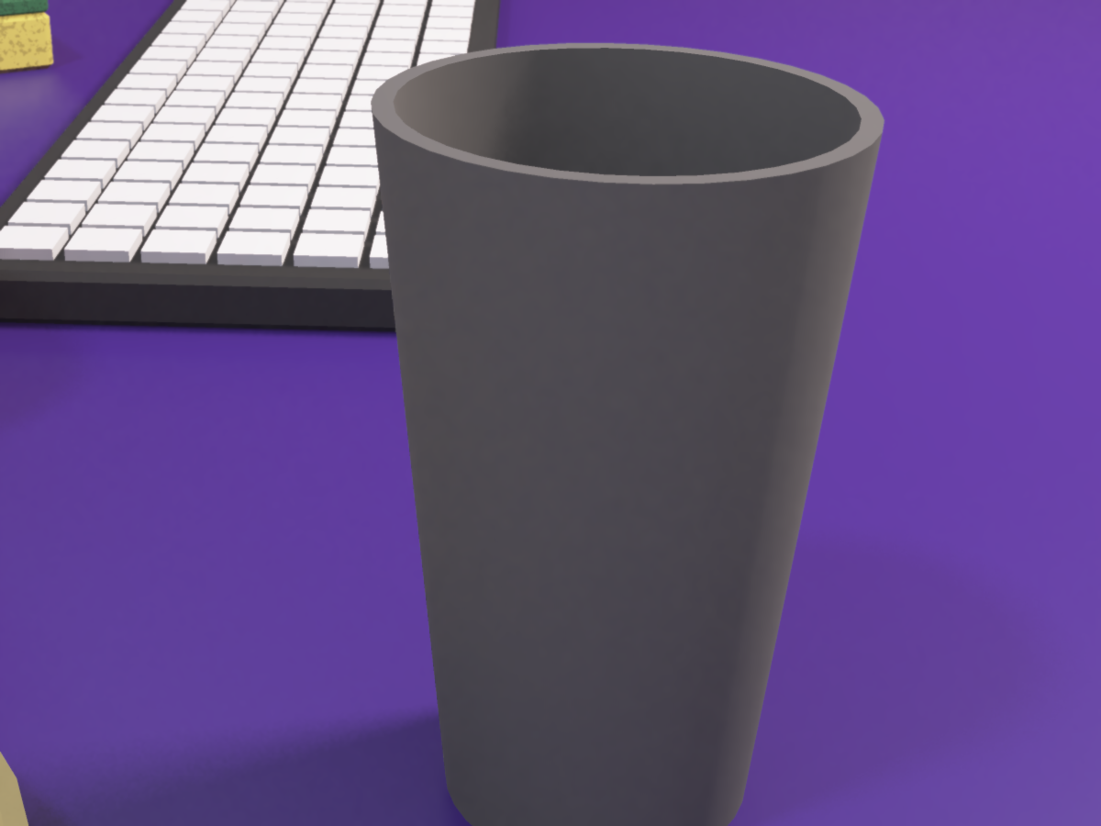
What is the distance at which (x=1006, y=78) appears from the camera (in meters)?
0.696

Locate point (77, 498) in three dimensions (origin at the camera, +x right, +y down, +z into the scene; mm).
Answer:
(-96, 17, 367)

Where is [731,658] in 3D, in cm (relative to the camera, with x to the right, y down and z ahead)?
(2.6, 3.5, 25.5)

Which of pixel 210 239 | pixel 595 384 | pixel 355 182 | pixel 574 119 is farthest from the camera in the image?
pixel 355 182

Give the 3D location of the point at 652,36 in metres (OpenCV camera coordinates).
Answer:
(0.042, -0.155, 0.743)

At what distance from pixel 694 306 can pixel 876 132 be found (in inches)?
1.43

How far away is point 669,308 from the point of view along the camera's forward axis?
22.0 cm

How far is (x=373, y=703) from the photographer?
0.304 metres

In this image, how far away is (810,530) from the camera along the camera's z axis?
363mm

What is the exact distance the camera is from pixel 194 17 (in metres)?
0.676

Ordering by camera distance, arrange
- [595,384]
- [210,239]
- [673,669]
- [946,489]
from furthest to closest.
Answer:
[210,239], [946,489], [673,669], [595,384]

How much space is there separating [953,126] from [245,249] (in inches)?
11.42

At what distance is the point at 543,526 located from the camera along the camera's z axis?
0.238m

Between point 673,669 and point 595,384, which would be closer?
point 595,384

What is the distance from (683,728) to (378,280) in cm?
21.3

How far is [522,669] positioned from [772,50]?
51.6 centimetres

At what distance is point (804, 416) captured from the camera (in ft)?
0.793

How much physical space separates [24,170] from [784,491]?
379 millimetres

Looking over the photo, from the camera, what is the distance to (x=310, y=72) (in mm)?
609

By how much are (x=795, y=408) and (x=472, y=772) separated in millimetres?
76

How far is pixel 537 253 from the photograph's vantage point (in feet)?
0.716

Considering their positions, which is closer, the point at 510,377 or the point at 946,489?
the point at 510,377
